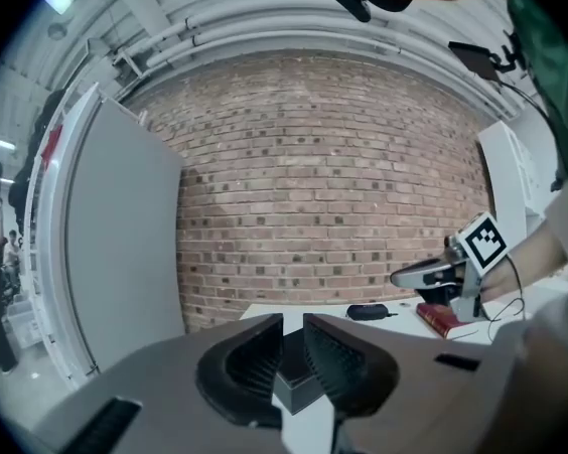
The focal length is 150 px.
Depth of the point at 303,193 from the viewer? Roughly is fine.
Approx. 71 centimetres
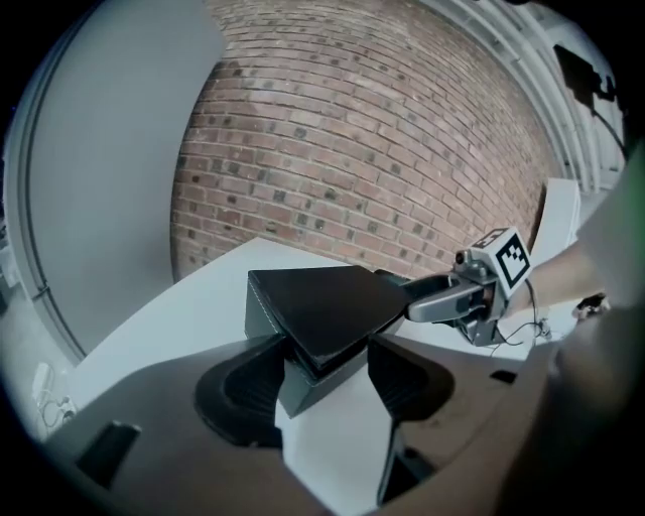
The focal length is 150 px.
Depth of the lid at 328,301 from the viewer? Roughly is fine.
Approx. 14 centimetres
